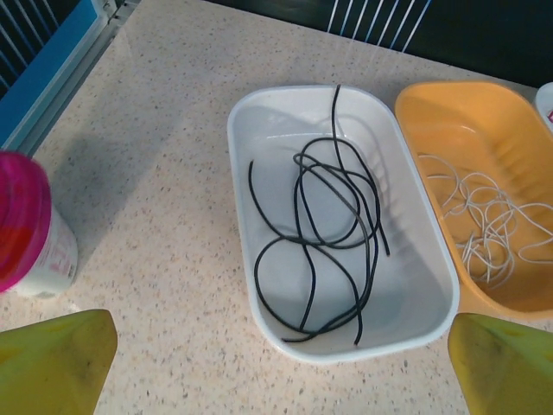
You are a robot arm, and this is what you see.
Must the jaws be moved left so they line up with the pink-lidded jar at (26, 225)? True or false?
true
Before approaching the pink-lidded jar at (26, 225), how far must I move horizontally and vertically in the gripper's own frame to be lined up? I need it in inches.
left by 6.2 in; down by 1.2 in
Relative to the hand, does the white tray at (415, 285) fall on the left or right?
right
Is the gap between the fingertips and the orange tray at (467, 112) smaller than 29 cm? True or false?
false
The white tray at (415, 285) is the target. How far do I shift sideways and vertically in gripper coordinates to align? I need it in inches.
right by 4.7 in; down by 5.0 in
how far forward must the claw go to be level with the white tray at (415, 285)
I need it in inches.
6.7 in
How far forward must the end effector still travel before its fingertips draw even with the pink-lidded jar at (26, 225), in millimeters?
107 mm
